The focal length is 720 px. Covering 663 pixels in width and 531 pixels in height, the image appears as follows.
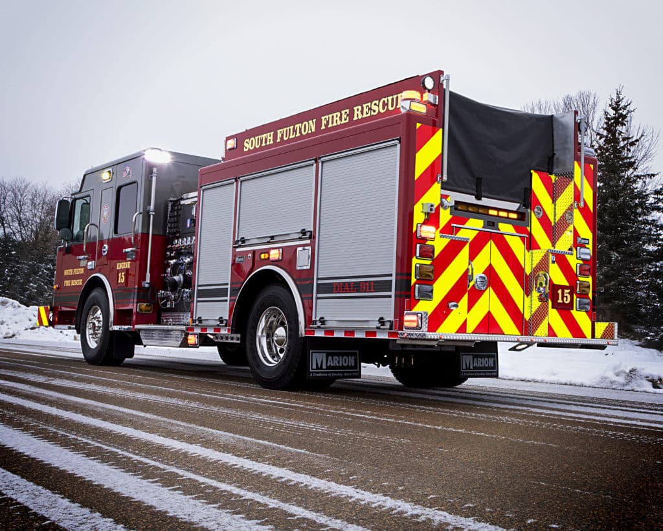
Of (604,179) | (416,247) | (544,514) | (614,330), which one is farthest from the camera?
(604,179)

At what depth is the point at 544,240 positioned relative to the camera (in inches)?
310

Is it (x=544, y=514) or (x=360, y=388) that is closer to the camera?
(x=544, y=514)

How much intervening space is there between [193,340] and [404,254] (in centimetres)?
379

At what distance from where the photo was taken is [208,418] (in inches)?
218

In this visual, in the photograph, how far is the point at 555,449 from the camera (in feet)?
14.8

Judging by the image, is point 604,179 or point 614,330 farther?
point 604,179

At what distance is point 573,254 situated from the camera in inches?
318

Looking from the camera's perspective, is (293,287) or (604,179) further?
(604,179)

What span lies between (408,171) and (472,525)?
14.9 ft

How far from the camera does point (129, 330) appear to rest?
10.8 m

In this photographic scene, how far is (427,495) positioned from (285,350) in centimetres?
481

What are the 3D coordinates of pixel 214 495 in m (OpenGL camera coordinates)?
(-0.51, -1.01, -3.16)

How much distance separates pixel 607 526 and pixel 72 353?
13.7 metres

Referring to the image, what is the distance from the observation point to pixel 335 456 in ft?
13.4

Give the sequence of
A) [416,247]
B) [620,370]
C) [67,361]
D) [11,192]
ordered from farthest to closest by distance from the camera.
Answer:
[11,192], [67,361], [620,370], [416,247]

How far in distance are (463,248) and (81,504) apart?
4981 mm

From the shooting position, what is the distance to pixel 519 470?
3.83 m

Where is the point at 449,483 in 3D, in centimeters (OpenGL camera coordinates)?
(57, -105, -348)

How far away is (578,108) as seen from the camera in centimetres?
3869

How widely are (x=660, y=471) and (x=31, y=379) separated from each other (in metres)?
6.82

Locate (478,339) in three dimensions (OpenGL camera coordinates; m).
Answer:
(1.43, -0.72, -7.02)

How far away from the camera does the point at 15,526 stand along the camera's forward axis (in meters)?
2.68
